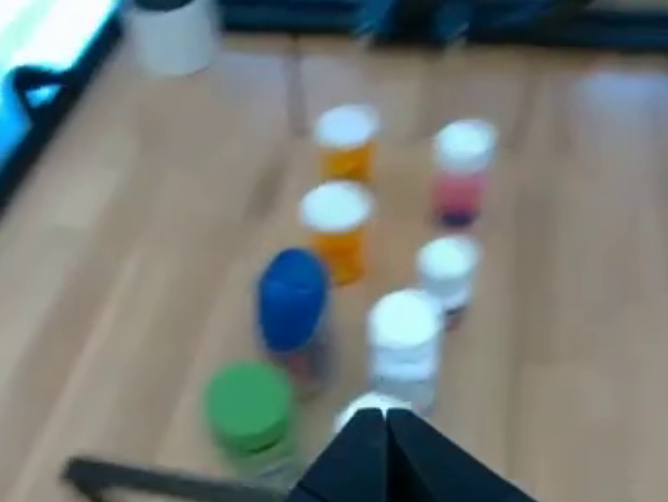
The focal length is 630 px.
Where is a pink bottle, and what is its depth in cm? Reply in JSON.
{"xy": [466, 138], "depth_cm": 45.2}
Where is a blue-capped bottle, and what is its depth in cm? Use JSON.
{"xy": [294, 284], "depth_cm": 36.7}
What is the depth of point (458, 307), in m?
0.432
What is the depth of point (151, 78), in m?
0.765
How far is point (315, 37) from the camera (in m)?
0.785
